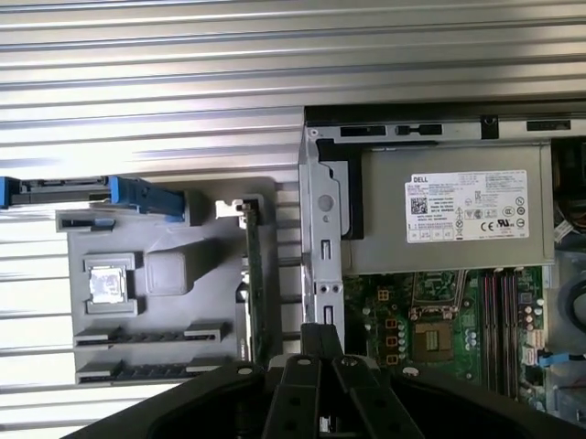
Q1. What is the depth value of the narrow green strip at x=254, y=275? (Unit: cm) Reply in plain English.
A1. The range from the camera to the narrow green strip at x=254, y=275 is 31.2 centimetres.

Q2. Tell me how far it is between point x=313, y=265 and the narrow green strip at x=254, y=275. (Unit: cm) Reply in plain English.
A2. Point x=313, y=265 and the narrow green strip at x=254, y=275 sit about 11.5 centimetres from each other.

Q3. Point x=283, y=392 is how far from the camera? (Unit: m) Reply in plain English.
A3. In this image, the depth of point x=283, y=392 is roughly 0.092 metres.

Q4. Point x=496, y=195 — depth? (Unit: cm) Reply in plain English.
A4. Point x=496, y=195 is at a depth of 22.4 centimetres.

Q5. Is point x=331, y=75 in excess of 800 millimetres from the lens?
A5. No.

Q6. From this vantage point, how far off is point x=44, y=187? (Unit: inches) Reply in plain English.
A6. The distance between the lens and point x=44, y=187 is 8.8 inches.

